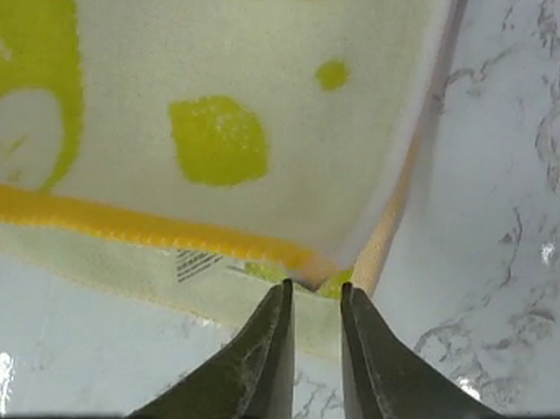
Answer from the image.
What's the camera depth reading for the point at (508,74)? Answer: 177 millimeters
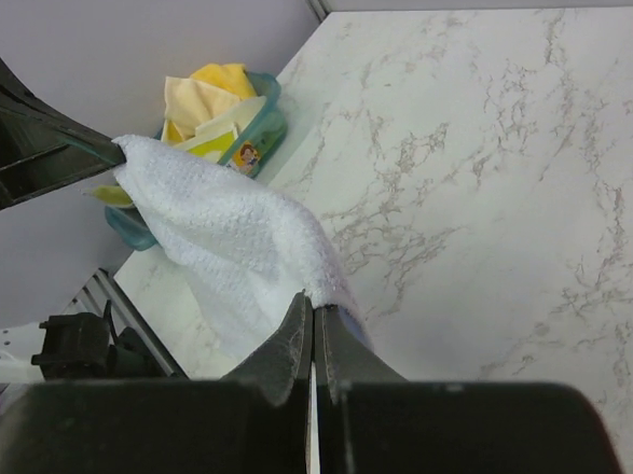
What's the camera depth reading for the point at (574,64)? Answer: 512 millimeters
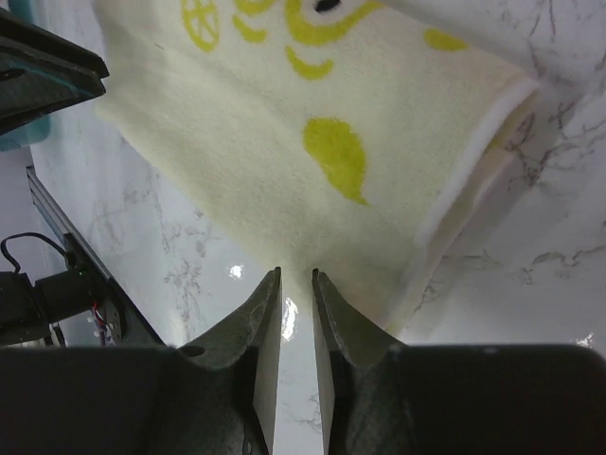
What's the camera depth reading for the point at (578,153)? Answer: 105 millimeters
